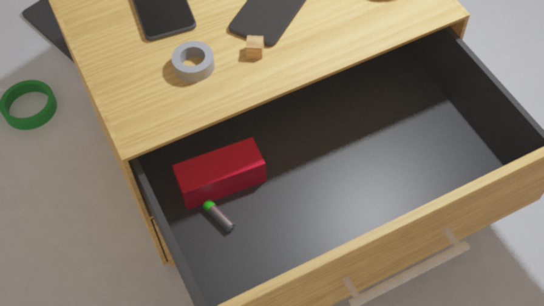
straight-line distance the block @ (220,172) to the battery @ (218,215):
5.7 centimetres
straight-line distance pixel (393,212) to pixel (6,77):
77.1 centimetres
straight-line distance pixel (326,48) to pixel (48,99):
56.3 centimetres
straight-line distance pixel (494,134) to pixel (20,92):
81.6 centimetres
